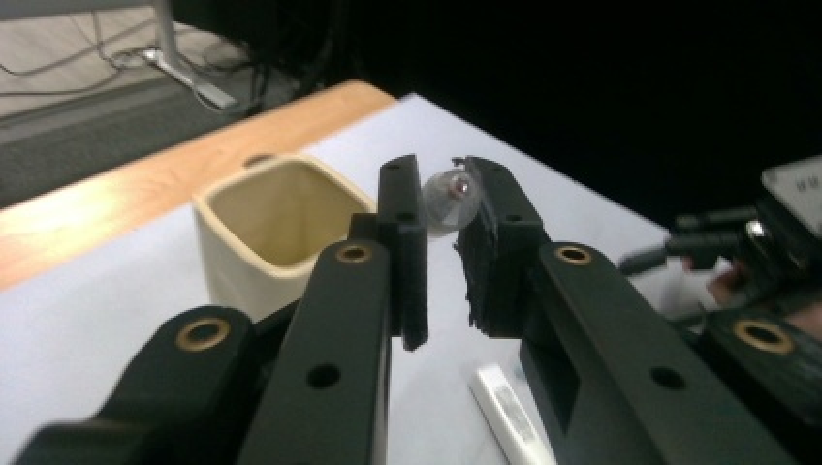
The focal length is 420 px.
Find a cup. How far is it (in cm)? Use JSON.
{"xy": [276, 227], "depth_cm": 28.0}
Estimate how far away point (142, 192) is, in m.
0.38
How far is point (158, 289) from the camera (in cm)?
29.5
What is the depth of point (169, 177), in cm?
40.1
